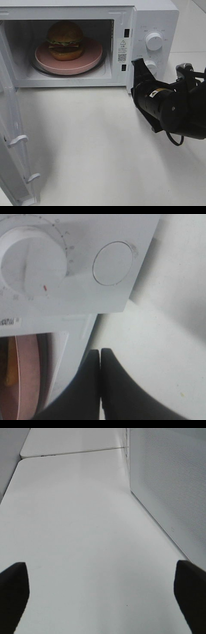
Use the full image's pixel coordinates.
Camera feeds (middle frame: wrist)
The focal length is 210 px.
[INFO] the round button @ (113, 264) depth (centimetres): 16
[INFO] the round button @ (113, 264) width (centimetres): 3
